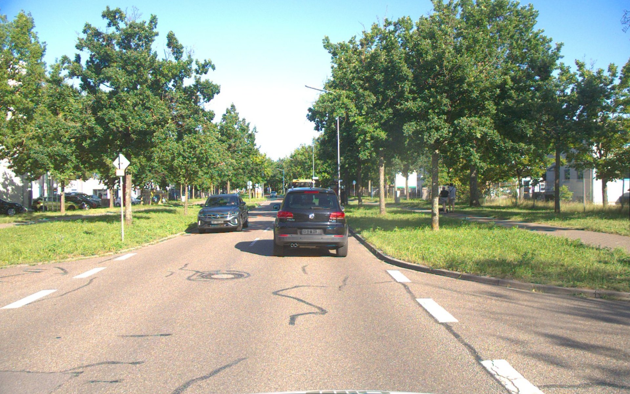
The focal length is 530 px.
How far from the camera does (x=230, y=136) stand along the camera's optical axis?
5745cm

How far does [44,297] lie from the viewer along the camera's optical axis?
27.9 feet

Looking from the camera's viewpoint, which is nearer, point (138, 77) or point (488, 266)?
point (488, 266)

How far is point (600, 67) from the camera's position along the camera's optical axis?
29.7 metres

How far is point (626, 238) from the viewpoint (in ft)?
47.0

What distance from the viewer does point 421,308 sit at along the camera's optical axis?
23.8 ft

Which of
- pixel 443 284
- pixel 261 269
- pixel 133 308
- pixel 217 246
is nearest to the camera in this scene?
pixel 133 308

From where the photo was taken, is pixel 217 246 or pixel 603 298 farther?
pixel 217 246

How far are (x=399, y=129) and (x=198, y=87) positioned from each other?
1079 centimetres

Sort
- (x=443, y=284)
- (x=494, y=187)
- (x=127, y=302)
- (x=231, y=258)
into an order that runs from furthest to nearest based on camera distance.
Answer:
(x=494, y=187), (x=231, y=258), (x=443, y=284), (x=127, y=302)

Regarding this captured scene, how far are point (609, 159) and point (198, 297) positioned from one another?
2874 centimetres

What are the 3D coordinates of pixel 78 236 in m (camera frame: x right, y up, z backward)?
(-8.86, -1.51, -19.46)

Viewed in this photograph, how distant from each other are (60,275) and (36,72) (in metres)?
21.0

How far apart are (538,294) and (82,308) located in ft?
22.5

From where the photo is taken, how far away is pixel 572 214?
24.6m

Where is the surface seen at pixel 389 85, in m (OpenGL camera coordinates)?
(2.13, 3.17, -16.28)

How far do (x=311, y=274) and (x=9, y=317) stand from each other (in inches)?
198

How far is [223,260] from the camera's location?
40.8ft

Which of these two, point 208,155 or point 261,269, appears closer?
point 261,269

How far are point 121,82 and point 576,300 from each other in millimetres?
19030

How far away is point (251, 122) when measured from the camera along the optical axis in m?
61.9

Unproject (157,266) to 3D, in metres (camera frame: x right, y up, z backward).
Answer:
(-3.58, -1.54, -11.71)

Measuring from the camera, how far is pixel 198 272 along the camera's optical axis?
34.6ft
